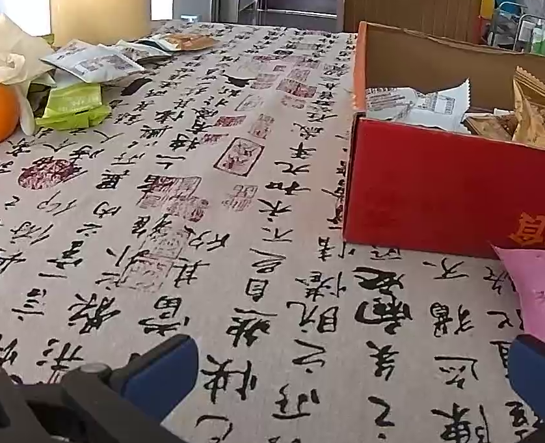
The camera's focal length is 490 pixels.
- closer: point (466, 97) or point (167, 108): point (466, 97)
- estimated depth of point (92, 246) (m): 0.24
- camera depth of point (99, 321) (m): 0.20
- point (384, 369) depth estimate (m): 0.18
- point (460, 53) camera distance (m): 0.38
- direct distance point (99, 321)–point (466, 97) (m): 0.21
